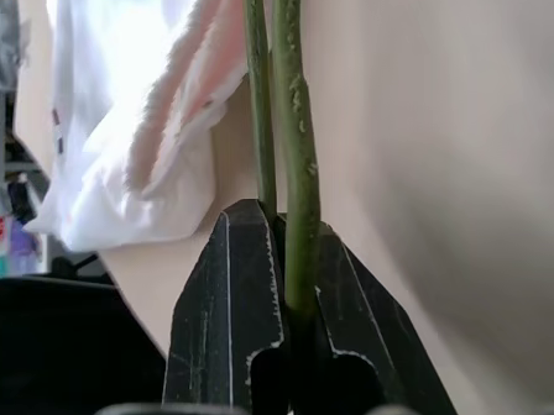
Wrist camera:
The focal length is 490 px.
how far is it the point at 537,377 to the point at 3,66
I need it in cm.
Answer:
approximately 136.7cm
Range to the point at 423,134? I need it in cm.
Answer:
approximately 11.2cm
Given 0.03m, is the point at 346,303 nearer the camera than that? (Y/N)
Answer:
N
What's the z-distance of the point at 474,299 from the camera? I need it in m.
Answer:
approximately 0.105m
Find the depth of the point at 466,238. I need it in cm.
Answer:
approximately 10.6cm
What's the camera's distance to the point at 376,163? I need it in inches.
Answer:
approximately 4.8in
